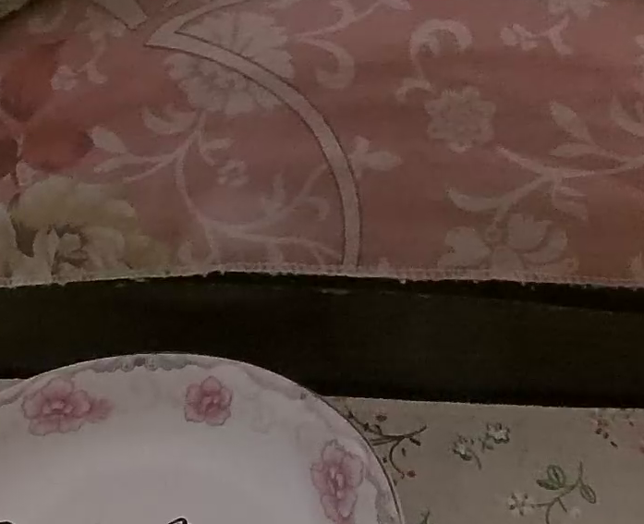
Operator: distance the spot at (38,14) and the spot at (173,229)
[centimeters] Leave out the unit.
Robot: 10.4
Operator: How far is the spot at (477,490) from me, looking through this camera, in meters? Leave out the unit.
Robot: 0.226
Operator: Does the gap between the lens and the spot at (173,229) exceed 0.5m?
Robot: No
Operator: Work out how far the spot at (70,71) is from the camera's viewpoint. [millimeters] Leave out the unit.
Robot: 244
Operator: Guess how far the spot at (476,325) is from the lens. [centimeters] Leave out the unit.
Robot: 24.8
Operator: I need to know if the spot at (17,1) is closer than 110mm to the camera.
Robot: No
